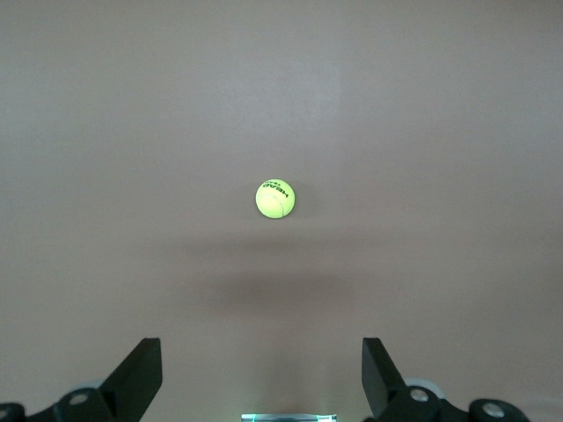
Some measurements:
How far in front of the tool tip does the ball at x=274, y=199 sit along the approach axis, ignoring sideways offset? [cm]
40.2 cm
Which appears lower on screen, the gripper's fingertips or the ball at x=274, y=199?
the gripper's fingertips
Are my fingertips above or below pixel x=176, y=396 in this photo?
above
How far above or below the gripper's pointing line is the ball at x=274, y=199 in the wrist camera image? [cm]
up by 5.3 cm
